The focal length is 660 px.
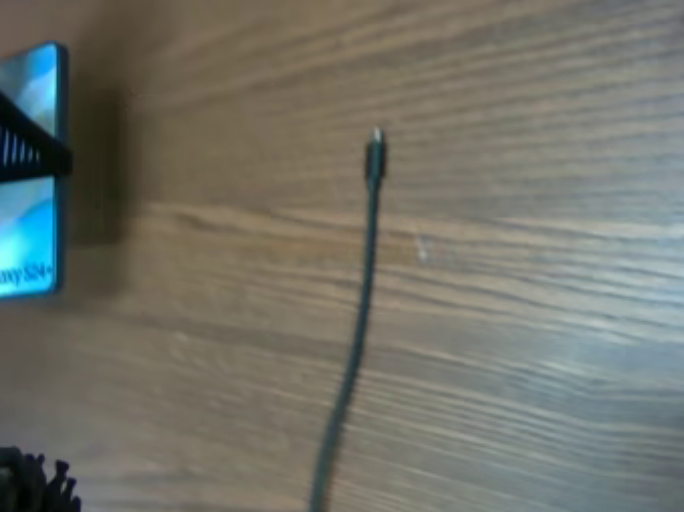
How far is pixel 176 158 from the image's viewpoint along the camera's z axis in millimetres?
441

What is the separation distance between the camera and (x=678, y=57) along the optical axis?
0.936 feet

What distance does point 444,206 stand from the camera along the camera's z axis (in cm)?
33.8

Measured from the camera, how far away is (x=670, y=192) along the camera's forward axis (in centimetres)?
28.1

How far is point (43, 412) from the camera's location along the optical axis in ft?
1.581

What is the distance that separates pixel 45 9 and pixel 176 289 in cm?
27.3

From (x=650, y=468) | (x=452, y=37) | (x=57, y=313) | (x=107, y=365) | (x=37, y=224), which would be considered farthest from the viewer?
(x=57, y=313)

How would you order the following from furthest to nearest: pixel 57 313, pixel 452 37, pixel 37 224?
pixel 57 313 → pixel 37 224 → pixel 452 37

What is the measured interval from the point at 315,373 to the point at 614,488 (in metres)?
0.164

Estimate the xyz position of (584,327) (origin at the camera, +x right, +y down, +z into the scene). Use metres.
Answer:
(0.112, 0.033, 0.295)

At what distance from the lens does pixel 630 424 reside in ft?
0.918

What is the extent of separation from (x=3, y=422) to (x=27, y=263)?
164mm

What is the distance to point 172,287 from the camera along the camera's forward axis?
16.93 inches

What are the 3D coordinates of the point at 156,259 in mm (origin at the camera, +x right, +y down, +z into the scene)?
(-120, 2, 440)

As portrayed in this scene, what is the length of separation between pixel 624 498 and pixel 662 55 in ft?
0.659

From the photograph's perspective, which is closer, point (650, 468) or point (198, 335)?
point (650, 468)

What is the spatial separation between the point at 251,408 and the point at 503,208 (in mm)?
186

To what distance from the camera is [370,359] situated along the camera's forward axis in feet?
1.148

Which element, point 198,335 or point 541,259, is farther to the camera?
point 198,335

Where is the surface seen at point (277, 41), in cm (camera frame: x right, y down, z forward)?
(-3.9, -13.3, 40.8)

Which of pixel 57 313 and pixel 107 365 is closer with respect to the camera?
pixel 107 365

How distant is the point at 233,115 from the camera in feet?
1.376

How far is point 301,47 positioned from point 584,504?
0.294 m
